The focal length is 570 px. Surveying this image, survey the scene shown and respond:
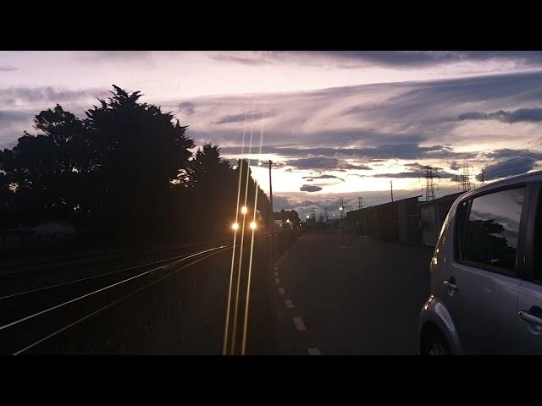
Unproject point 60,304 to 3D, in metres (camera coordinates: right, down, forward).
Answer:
(-4.63, 2.24, 12.53)

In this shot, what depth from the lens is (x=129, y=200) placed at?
2047 inches

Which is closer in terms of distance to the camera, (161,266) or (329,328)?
(329,328)

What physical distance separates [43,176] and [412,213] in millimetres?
43039

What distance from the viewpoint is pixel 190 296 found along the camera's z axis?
13.5 meters

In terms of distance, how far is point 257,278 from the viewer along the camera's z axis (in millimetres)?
17891

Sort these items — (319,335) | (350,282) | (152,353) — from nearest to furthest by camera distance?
(152,353) → (319,335) → (350,282)

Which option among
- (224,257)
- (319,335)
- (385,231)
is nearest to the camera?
(319,335)

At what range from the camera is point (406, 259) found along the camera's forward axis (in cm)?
2575

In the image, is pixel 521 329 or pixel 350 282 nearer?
pixel 521 329

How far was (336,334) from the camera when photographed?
8453mm

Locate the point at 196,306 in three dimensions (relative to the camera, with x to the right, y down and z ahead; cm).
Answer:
(-154, 213, 1170)

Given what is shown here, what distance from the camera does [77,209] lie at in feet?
202

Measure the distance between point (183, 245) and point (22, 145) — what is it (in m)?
28.9

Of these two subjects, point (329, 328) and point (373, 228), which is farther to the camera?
point (373, 228)

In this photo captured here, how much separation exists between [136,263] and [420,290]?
16634mm

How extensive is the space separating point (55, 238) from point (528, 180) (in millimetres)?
45114

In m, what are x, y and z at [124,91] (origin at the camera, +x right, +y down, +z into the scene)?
(-14.37, -10.89, 55.72)

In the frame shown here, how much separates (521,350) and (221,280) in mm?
14341

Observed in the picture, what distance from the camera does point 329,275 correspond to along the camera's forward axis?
1864cm

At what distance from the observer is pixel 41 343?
324 inches

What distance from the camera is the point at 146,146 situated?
54.6m

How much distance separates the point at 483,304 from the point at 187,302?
30.3 ft
